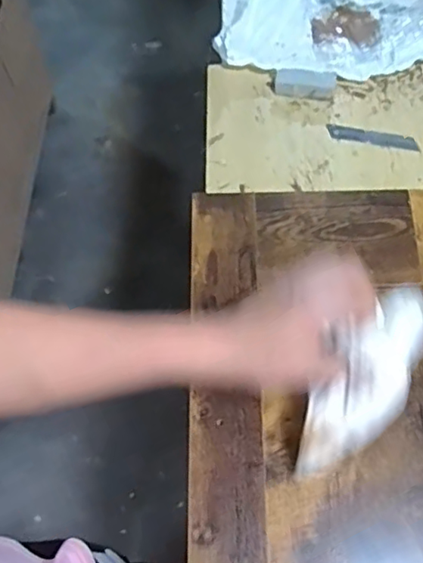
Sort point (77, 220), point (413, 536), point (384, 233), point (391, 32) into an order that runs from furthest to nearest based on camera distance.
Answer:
point (77, 220)
point (391, 32)
point (384, 233)
point (413, 536)

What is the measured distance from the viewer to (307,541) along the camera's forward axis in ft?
1.394

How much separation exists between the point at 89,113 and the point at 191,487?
1684 millimetres

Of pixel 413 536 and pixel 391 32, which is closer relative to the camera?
pixel 413 536

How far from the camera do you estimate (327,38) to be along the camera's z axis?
731mm

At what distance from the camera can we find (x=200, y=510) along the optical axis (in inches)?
17.18

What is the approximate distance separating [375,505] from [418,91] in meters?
0.461

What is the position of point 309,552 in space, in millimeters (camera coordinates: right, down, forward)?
(75, 211, 421)

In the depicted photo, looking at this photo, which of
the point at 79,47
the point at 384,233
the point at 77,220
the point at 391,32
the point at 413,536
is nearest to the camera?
the point at 413,536

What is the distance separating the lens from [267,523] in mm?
430

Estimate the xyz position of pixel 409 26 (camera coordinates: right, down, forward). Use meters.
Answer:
(0.241, -0.304, 0.723)

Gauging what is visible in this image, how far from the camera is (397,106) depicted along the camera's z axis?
65.2 cm

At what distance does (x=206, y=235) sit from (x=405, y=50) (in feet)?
1.131

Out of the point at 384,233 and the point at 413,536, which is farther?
the point at 384,233

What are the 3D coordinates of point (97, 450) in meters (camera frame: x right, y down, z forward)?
(-0.268, 0.401, 1.358)

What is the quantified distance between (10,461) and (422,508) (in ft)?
3.817

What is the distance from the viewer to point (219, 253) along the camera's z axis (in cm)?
55.8

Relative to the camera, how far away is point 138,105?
6.346 ft

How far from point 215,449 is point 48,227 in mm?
1406

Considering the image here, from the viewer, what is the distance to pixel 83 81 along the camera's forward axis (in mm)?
1988

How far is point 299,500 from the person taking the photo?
1.444 feet

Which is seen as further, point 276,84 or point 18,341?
point 276,84

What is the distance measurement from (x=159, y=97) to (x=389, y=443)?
5.402ft
